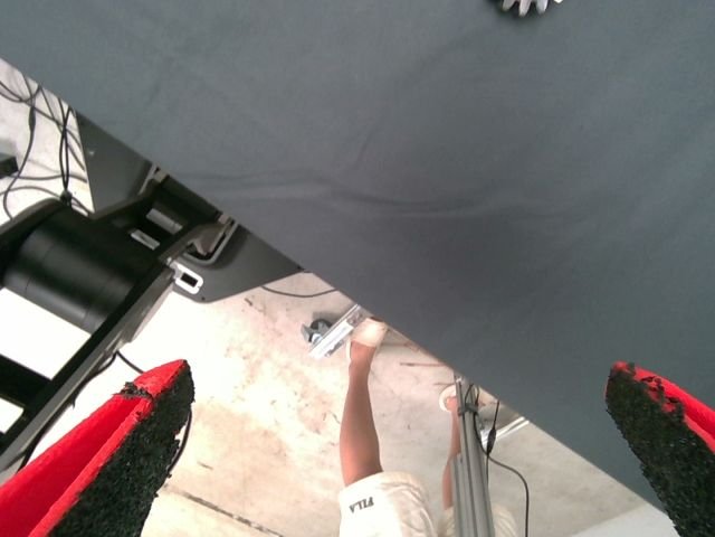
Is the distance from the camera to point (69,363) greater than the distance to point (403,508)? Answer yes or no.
No.
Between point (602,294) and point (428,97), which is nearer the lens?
Point (428,97).
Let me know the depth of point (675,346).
30.9 centimeters.
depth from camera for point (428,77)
23.0 centimeters.
